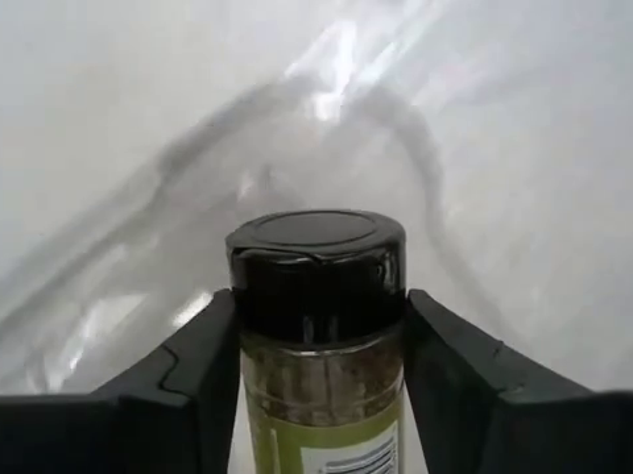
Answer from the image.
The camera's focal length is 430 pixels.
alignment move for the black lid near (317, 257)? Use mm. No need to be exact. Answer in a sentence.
It needs 3 millimetres to the left and 23 millimetres up.

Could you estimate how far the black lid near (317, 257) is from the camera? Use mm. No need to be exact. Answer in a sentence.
The camera is 85 millimetres from the black lid near (317, 257).

